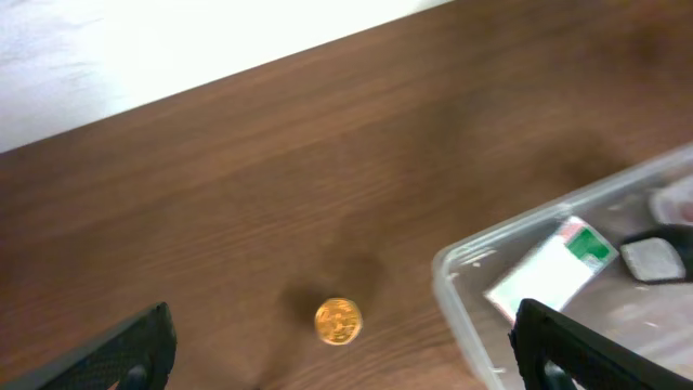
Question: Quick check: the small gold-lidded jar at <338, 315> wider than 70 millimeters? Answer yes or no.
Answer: No

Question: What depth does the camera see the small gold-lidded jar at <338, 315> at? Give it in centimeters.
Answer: Roughly 31.9 centimeters

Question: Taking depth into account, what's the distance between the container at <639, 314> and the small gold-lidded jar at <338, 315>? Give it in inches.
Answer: Roughly 11.8 inches

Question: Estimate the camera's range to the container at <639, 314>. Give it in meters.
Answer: Roughly 0.345 meters

